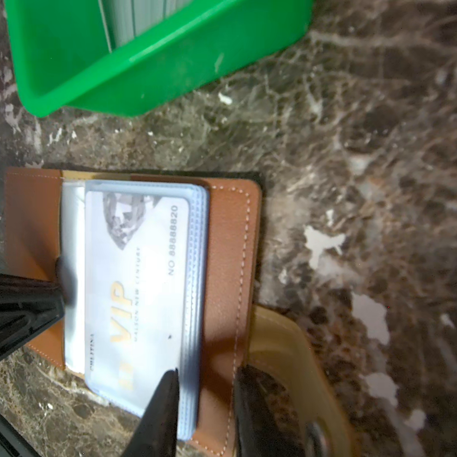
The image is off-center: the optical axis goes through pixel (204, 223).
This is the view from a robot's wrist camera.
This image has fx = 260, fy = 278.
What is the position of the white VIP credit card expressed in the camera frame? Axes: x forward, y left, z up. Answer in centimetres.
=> (10.7, 2.8, -1.6)
